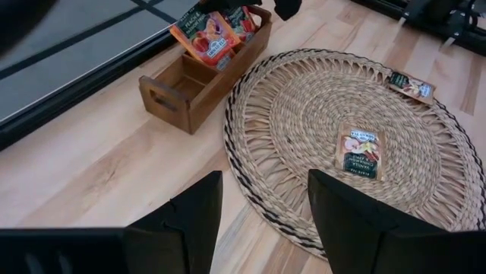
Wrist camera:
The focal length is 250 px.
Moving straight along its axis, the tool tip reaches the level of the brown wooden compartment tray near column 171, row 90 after 0.192 m.
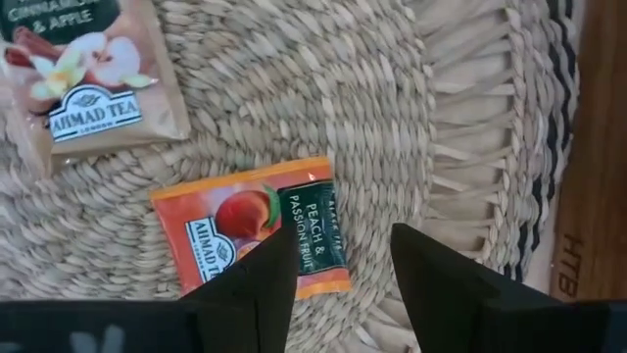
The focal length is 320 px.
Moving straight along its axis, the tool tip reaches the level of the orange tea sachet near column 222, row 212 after 0.022 m.
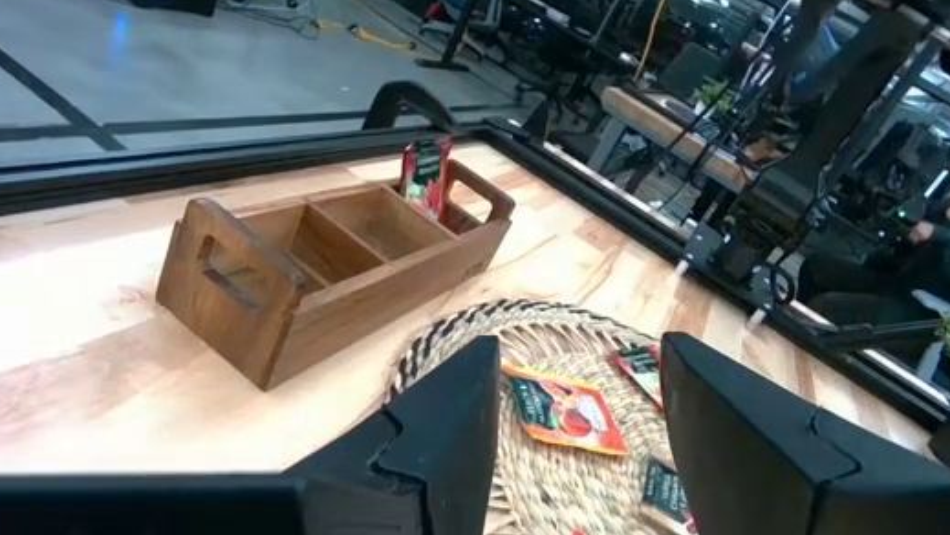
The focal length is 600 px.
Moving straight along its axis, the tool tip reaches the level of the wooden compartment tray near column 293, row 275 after 0.146 m.
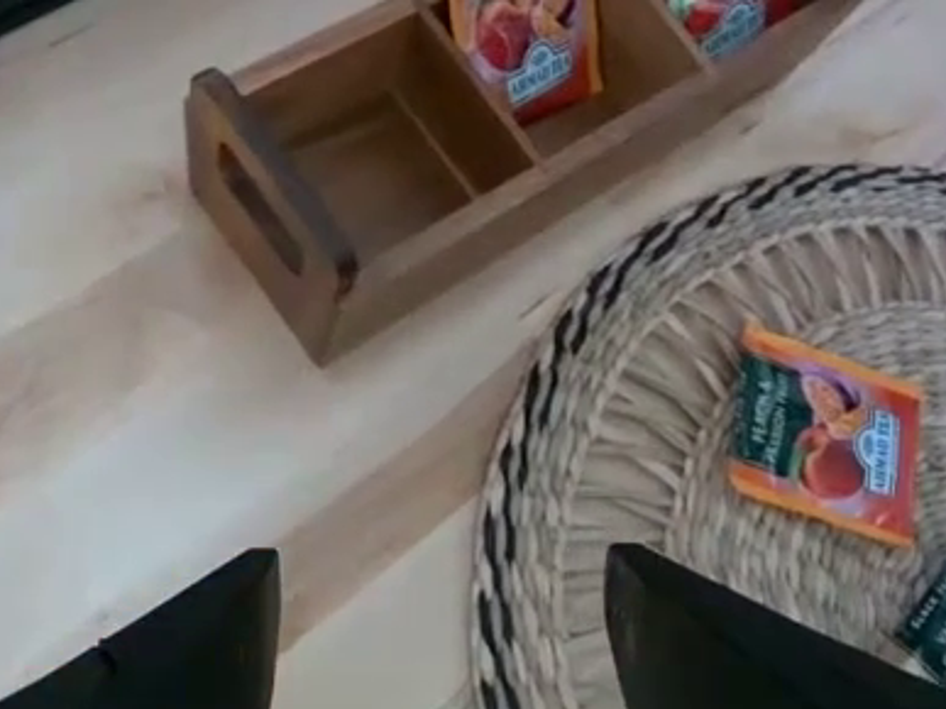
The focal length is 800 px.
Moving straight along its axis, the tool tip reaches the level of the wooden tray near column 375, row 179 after 0.193 m.
